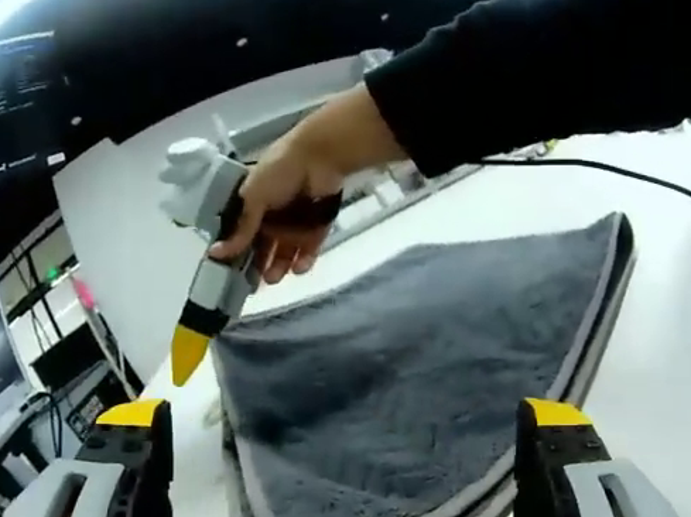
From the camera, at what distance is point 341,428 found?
0.525 feet

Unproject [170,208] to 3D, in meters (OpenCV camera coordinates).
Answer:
(-0.145, -0.043, 0.217)

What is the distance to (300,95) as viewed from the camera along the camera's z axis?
2.90 metres

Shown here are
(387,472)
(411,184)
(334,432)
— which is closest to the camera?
(387,472)

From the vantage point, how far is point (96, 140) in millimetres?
1930

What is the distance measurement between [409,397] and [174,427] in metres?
0.30

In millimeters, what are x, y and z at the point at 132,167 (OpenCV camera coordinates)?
(-2001, -890, 2214)

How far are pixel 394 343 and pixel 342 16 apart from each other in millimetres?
3307

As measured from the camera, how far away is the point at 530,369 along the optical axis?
0.14 metres

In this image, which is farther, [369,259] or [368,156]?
[369,259]

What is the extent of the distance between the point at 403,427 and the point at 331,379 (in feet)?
0.28

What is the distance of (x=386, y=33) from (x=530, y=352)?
13.040 feet

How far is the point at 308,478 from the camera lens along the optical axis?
124 mm

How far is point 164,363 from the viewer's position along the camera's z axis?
0.65 meters

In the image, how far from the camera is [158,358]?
7.212 ft

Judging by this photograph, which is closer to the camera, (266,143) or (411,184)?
(266,143)

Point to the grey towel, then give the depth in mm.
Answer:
(433, 359), 193 mm

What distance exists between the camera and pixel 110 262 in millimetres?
2070
